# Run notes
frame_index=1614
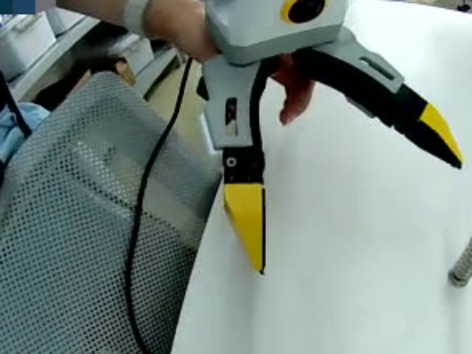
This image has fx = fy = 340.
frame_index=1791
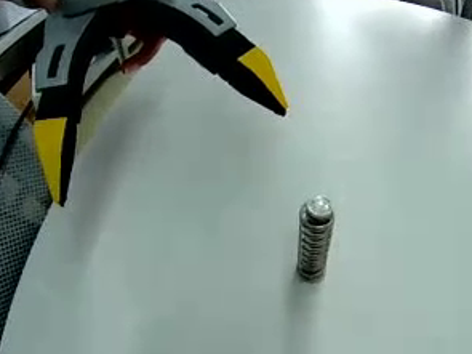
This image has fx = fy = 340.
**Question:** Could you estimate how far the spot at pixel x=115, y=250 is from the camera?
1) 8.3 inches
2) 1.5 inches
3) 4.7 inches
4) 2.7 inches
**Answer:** 1

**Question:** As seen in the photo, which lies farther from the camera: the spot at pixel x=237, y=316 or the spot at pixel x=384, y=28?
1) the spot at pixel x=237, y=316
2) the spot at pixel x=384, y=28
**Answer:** 2

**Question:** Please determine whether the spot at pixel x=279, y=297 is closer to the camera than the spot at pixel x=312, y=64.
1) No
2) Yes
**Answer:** 2

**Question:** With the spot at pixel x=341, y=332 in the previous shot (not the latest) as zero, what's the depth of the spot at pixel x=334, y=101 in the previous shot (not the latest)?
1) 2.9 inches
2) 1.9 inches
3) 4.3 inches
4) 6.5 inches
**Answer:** 4

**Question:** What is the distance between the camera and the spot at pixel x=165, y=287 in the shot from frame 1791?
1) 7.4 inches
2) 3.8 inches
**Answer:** 1

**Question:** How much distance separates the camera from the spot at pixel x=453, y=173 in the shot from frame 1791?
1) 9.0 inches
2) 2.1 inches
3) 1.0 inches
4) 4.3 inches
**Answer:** 1

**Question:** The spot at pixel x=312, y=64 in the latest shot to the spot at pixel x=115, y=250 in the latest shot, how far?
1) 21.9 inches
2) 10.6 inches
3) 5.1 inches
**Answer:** 2

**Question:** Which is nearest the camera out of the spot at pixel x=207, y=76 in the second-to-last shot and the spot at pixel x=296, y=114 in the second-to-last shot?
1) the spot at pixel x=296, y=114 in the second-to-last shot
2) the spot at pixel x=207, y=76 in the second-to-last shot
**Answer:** 2

